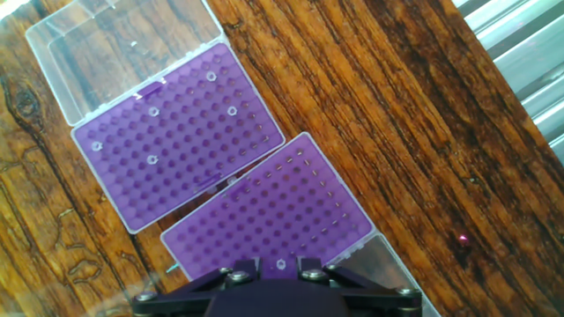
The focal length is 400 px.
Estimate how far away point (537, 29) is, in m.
0.309
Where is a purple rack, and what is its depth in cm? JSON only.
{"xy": [182, 135], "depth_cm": 26.6}
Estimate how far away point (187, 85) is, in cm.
26.7
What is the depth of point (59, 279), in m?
0.314
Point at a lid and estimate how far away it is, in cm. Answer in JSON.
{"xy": [108, 44], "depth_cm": 31.1}
